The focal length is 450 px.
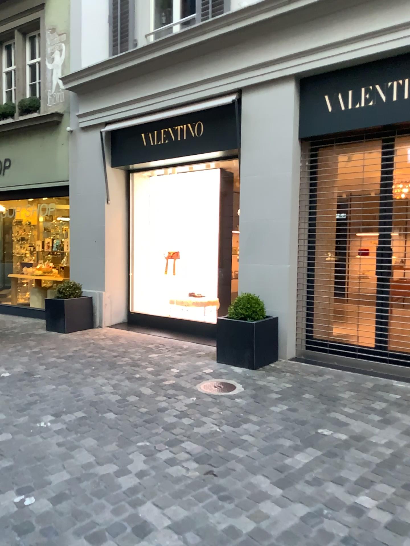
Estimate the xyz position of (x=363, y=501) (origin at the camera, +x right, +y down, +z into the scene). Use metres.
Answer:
(0.81, 1.19, 2.30)

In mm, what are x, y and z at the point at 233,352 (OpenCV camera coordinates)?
(309, 917, 4875)

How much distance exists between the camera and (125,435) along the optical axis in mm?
3080

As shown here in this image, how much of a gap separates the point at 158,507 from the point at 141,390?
180 centimetres

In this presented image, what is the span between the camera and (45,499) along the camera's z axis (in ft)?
7.65

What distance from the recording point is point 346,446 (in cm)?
290

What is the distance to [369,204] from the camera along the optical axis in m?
4.69

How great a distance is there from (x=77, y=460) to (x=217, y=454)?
855mm

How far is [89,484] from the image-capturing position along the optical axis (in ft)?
8.09

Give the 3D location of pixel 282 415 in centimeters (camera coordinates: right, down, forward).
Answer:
(59, 113, 341)

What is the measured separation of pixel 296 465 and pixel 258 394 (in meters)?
1.24

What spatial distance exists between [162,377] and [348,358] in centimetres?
198

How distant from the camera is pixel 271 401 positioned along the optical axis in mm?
3736

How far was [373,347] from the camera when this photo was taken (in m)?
4.73

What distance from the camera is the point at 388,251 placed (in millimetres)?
4520

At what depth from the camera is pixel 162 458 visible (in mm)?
2742
